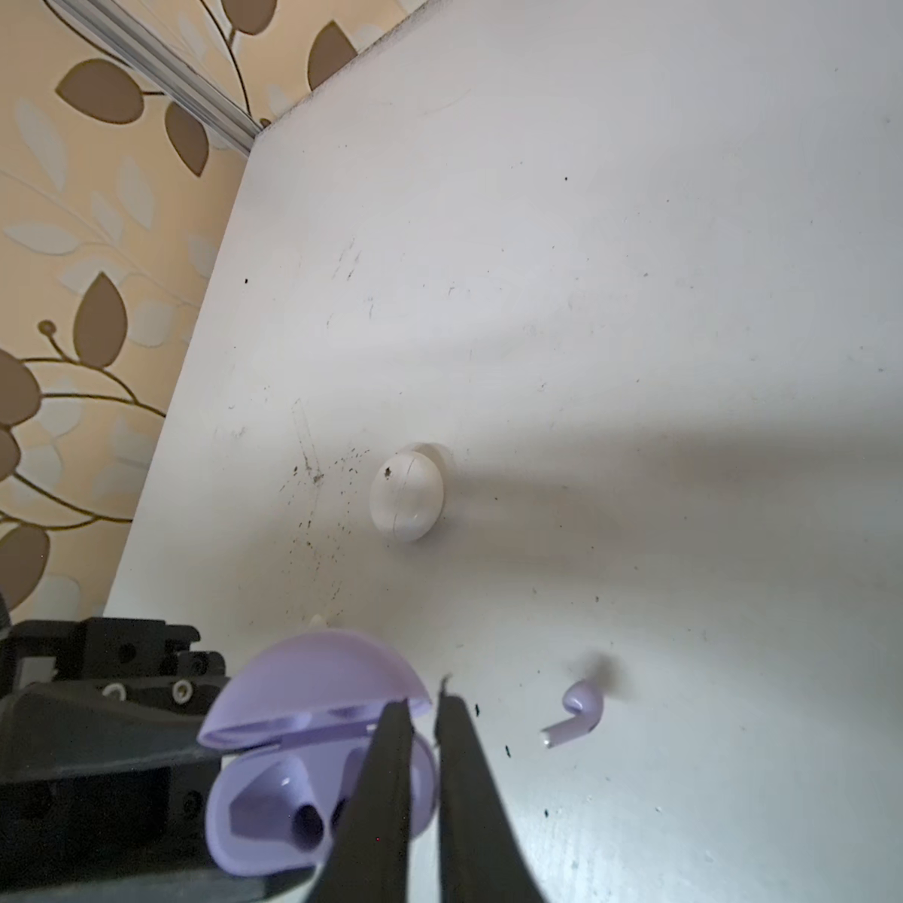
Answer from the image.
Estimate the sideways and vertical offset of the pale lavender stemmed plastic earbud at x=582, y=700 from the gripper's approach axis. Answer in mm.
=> 67 millimeters to the right / 96 millimeters down
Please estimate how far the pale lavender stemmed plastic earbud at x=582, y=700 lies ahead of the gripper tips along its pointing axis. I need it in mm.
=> 77 millimeters
